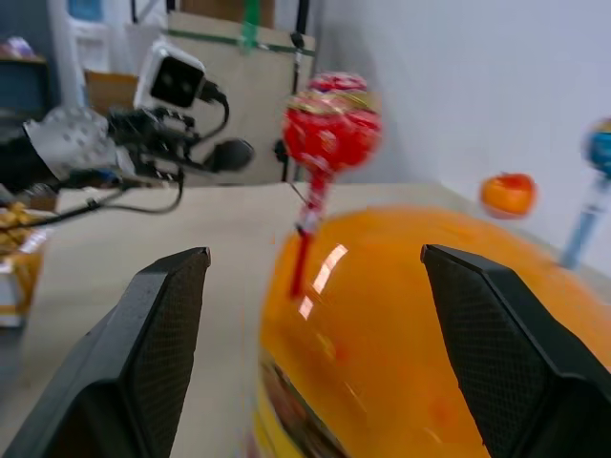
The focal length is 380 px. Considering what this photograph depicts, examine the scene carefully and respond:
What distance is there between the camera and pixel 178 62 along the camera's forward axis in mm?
302

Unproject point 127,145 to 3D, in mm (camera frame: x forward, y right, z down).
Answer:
(301, -138, -67)

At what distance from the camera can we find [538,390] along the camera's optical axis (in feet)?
0.192

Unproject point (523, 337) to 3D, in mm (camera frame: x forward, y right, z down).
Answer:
(62, 37, 18)

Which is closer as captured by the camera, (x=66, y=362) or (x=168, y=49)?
(x=66, y=362)

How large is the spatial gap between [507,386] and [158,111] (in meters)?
0.314

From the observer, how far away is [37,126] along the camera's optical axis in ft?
1.040

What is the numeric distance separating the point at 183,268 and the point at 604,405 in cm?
7.8

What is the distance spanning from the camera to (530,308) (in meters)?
0.067

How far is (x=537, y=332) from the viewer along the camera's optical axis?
62 millimetres

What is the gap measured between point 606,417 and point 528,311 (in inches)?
0.70

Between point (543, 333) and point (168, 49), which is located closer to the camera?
point (543, 333)

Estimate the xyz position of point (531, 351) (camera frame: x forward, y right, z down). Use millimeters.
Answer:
(60, 38, 20)

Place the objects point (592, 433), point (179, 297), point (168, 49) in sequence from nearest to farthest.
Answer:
point (592, 433) → point (179, 297) → point (168, 49)

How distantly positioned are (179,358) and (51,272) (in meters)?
0.421

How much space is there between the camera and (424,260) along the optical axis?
107 millimetres

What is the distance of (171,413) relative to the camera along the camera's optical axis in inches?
2.85

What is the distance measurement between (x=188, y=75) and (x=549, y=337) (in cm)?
31.8

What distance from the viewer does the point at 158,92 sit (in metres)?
0.305

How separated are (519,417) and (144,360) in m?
0.063

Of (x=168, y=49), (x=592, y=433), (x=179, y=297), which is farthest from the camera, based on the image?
(x=168, y=49)

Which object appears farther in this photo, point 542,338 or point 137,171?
point 137,171

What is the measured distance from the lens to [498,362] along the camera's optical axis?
0.221 feet
